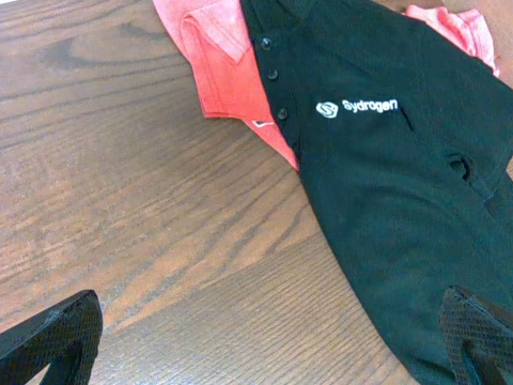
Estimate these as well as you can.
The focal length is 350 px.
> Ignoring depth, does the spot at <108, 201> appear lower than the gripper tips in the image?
no
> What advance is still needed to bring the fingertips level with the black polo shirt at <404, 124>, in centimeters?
approximately 28.1 centimeters
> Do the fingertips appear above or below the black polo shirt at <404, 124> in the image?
below
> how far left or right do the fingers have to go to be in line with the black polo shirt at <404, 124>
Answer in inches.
5.5 inches to the right
